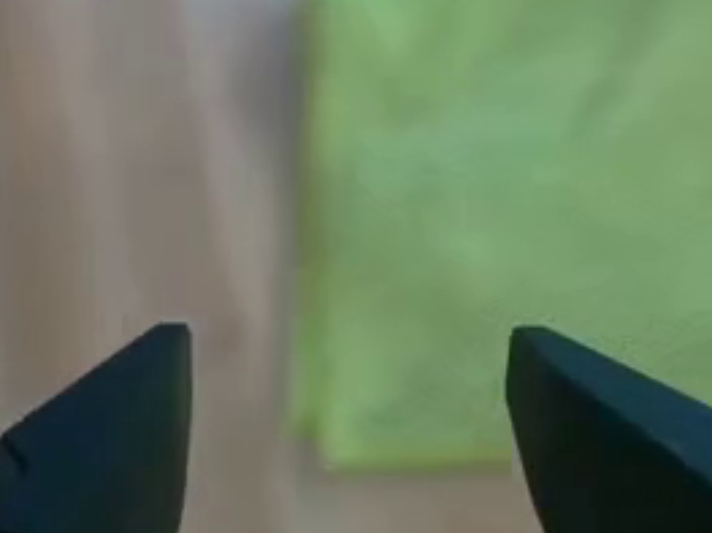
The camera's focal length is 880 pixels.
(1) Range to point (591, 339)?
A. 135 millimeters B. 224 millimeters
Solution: B
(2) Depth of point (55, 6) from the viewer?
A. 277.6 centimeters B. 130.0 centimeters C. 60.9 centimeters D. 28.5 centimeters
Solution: D
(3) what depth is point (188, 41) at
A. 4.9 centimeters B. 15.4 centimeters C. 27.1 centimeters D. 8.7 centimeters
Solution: C
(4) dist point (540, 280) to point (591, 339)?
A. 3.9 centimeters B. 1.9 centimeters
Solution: B
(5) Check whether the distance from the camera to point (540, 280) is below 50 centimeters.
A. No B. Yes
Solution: B
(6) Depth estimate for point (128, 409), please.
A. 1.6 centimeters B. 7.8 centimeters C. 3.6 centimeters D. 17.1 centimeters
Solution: B
